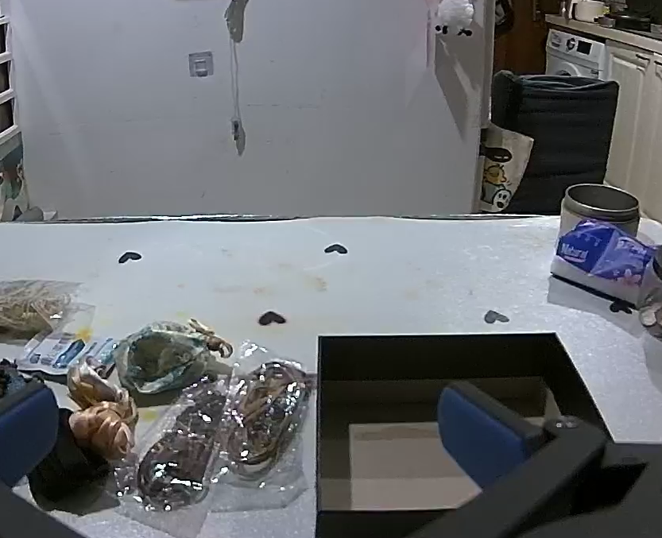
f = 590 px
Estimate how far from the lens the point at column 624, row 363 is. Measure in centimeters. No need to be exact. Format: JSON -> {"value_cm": 54}
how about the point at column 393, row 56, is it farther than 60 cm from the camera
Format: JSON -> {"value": true}
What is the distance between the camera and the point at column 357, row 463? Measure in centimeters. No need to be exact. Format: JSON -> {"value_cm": 43}
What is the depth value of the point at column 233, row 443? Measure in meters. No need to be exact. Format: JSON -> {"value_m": 0.43}
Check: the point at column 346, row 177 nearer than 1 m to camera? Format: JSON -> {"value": false}
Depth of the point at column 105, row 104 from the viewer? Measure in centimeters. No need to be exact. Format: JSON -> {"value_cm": 131}
